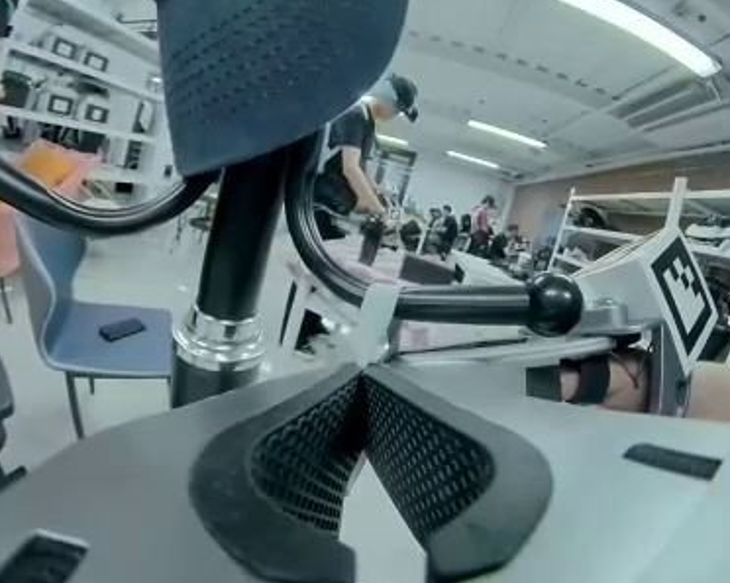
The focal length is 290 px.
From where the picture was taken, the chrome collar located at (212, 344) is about 0.13 m away.
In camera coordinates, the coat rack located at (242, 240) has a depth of 0.12 m.
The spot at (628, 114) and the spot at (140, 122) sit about 6.66 m from each other.
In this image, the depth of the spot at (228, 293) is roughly 0.13 m.
